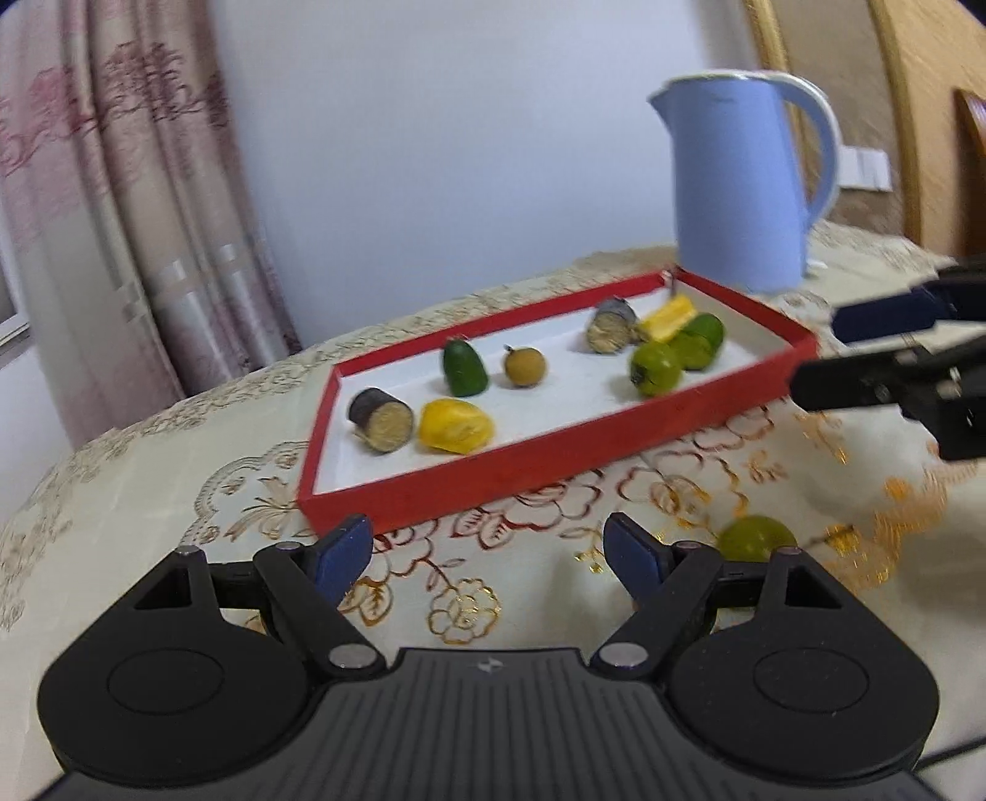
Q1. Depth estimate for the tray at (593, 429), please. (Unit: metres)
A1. 0.219 metres

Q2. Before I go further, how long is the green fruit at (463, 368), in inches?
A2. 1.6 inches

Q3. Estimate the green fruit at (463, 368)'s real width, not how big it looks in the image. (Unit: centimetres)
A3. 2.7 centimetres

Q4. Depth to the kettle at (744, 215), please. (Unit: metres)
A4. 0.372 metres

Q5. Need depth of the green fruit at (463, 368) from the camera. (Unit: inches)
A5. 12.6 inches

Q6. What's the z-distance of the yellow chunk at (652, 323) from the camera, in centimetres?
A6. 32.7 centimetres

